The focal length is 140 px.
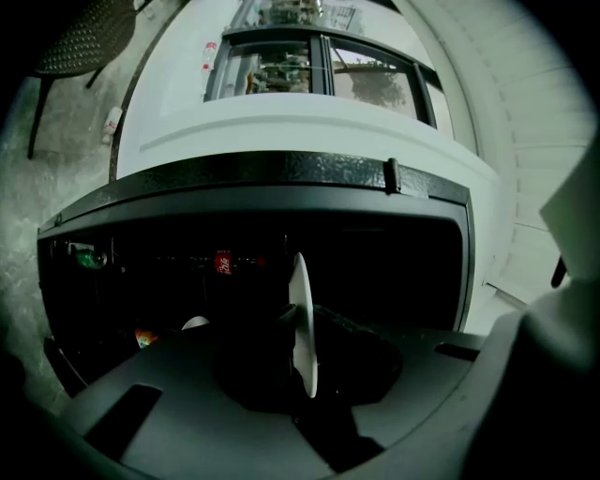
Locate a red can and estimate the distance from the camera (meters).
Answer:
(222, 262), 0.235 meters

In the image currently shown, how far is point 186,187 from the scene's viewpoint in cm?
6.0

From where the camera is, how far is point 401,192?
72 millimetres

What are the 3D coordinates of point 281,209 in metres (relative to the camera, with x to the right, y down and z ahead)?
(-0.011, -0.016, 0.079)

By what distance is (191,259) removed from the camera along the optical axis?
9.48 inches

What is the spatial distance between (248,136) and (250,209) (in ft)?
1.47

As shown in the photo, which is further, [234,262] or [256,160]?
[234,262]

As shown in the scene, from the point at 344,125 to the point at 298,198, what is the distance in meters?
0.50

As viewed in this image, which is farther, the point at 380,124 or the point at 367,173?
the point at 380,124

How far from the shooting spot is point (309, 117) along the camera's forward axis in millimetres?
369

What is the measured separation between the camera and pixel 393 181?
0.07 m

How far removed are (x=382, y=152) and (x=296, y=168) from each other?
1.788ft

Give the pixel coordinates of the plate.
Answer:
(303, 291)

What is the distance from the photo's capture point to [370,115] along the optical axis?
0.37 meters

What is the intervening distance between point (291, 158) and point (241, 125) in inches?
18.73

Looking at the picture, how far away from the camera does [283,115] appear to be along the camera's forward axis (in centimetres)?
36.0

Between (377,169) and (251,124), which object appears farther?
(251,124)

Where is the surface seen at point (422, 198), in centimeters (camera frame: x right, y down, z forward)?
(7.9, -2.6, 7.5)

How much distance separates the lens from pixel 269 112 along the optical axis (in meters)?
0.35
